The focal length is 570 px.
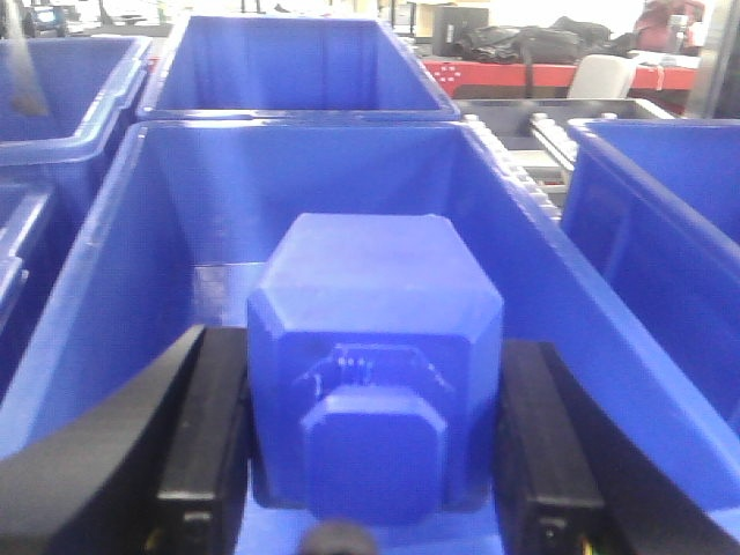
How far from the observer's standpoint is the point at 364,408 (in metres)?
0.09

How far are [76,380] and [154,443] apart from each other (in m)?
0.26

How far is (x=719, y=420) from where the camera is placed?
26.9 cm

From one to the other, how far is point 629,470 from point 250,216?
555 mm

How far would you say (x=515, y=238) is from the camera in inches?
17.74

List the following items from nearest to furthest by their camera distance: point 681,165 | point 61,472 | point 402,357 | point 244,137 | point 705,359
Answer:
point 61,472 → point 402,357 → point 705,359 → point 244,137 → point 681,165

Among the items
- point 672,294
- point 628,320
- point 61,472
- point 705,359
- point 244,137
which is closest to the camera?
point 61,472

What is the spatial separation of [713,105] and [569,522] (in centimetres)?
118.0

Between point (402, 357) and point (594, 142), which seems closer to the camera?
point (402, 357)

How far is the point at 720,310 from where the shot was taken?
0.41 m

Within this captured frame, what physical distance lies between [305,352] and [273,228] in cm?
53.9

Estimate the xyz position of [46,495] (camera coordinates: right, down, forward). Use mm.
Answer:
(-33, 26, 61)

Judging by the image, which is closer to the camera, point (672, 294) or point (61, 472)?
point (61, 472)

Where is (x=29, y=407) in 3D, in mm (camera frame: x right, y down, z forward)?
(-144, 69, 256)

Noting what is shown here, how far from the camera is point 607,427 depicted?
0.09 m

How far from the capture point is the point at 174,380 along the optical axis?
0.297 ft

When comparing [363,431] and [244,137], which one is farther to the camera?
[244,137]

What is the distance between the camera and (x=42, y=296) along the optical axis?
0.43 metres

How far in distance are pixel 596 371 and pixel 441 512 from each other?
0.28 meters

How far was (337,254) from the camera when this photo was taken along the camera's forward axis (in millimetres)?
106

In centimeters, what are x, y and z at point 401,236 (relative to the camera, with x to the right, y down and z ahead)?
(0.9, -0.3, 11.6)

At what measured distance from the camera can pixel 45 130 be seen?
29.47 inches

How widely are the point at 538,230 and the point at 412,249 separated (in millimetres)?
330
